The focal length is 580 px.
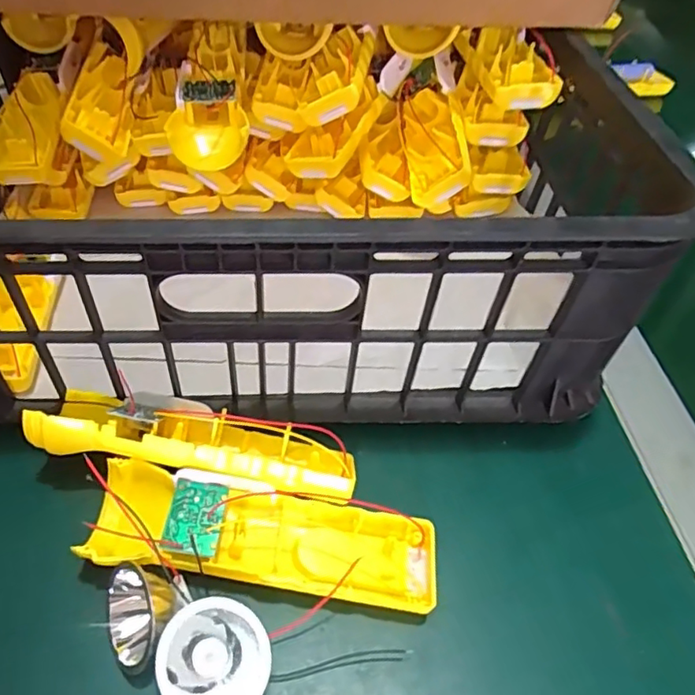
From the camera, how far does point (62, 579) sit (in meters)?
0.26

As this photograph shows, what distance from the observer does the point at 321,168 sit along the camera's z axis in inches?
15.28

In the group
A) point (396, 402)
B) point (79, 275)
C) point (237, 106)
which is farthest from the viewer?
point (237, 106)

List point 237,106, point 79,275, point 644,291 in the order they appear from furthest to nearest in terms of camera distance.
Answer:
point 237,106 → point 644,291 → point 79,275

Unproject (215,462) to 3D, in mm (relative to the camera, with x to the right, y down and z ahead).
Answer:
(-65, 56, 273)

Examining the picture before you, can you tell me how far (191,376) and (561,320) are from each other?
21.0 centimetres

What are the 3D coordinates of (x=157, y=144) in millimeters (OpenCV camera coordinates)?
(-131, -139, 382)

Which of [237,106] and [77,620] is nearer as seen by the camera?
[77,620]

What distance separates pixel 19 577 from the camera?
260 millimetres

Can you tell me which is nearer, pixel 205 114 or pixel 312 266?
pixel 312 266

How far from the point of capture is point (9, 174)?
0.36m

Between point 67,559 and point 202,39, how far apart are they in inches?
14.17

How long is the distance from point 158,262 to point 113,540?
0.13 metres

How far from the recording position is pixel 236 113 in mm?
379

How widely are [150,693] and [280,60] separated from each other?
394 mm

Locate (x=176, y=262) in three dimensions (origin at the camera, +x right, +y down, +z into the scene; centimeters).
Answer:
(-7.5, -3.7, 24.4)

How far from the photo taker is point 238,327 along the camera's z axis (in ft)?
0.92

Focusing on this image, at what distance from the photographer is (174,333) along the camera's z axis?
10.91 inches

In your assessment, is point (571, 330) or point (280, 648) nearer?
point (280, 648)

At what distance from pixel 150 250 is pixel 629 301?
0.22 metres

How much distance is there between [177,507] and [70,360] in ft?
0.45

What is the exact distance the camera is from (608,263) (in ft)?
0.89

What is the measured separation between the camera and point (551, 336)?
0.996 ft
